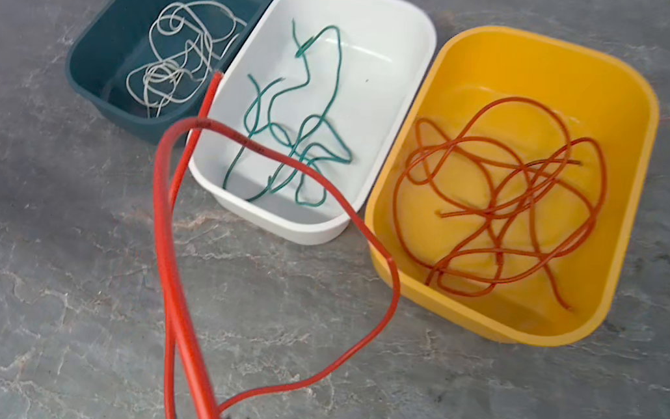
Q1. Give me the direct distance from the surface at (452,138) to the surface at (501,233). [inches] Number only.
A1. 4

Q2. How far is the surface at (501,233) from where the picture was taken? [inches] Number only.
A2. 16

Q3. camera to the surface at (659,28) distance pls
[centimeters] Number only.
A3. 52

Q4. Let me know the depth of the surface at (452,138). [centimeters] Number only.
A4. 45

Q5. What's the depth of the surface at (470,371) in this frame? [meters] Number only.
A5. 0.38

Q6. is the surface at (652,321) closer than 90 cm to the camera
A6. Yes

